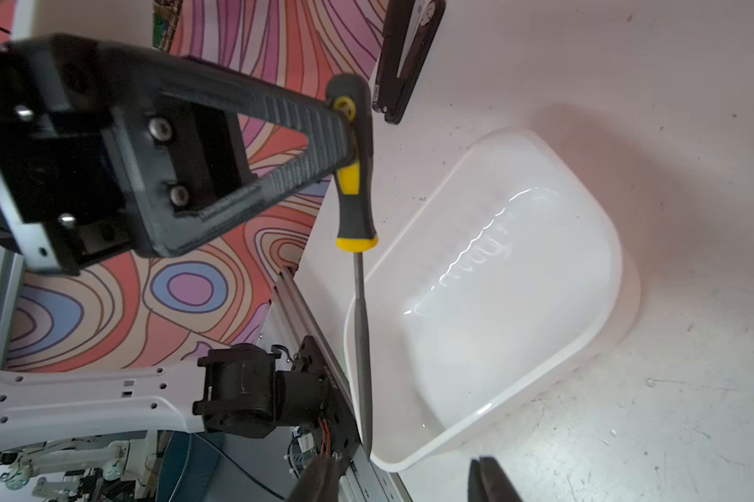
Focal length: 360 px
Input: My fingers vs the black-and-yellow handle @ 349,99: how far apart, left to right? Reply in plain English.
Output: 2.3 cm left or so.
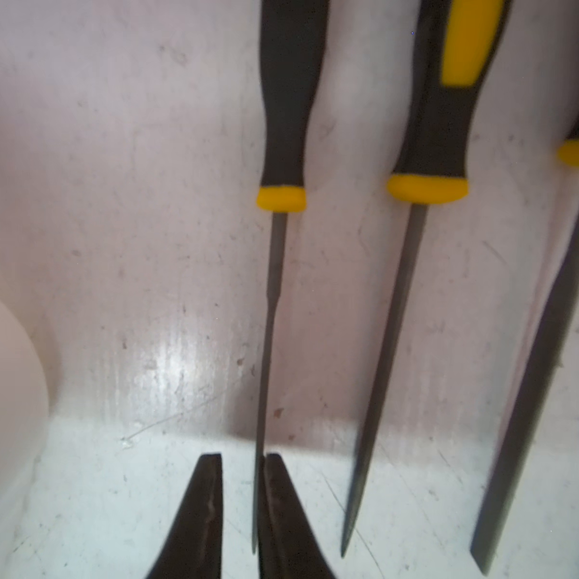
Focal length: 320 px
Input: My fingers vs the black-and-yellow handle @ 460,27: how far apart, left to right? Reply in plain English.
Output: 4.3 cm right or so.
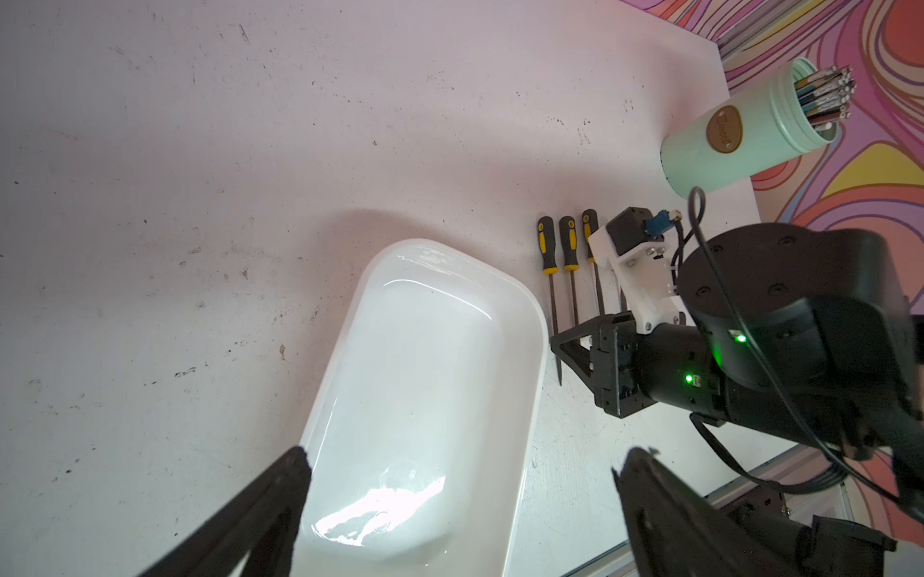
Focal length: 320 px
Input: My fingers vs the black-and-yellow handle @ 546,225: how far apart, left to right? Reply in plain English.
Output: 9.6 cm right or so.
